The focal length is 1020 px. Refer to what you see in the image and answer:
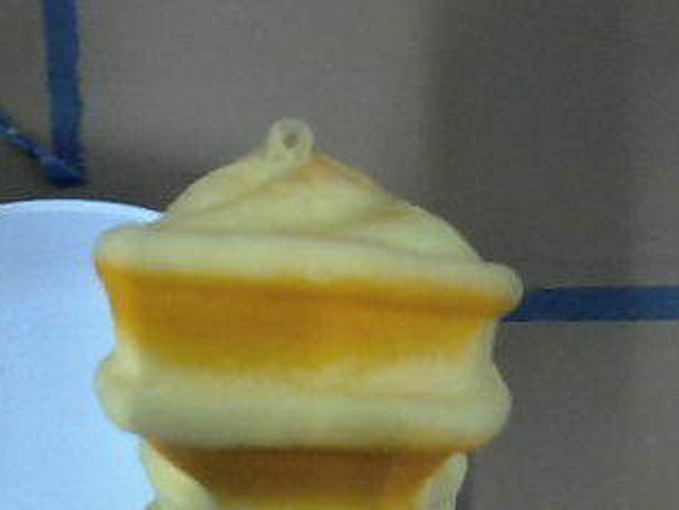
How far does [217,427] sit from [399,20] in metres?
0.177

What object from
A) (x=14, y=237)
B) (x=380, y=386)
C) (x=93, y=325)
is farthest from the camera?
(x=93, y=325)

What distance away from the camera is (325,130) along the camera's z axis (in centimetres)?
28.6

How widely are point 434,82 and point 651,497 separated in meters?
0.138

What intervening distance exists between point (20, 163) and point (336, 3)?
10.1 centimetres

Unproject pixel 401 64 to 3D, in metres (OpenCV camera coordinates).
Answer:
(0.017, -0.053, 0.283)

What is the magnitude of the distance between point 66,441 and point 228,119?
0.109m

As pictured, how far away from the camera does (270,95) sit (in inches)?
11.18

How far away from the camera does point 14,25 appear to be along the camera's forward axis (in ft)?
0.910

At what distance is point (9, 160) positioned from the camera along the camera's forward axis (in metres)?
0.286

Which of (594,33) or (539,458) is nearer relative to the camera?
(594,33)

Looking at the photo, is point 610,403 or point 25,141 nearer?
point 25,141

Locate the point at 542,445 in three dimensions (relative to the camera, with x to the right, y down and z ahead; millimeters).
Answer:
(58, 55, 309)

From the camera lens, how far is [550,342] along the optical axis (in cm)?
30.2

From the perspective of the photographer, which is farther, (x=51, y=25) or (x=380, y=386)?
(x=51, y=25)

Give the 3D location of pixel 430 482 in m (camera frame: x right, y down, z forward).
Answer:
(0.012, 0.031, 0.141)

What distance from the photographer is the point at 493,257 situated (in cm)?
29.6

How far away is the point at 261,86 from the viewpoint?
283 millimetres

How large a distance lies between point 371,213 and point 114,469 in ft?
0.636

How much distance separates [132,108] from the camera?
0.284m

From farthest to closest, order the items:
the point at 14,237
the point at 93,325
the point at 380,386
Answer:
1. the point at 93,325
2. the point at 14,237
3. the point at 380,386

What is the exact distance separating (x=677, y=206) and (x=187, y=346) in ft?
0.657

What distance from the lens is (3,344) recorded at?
0.970ft
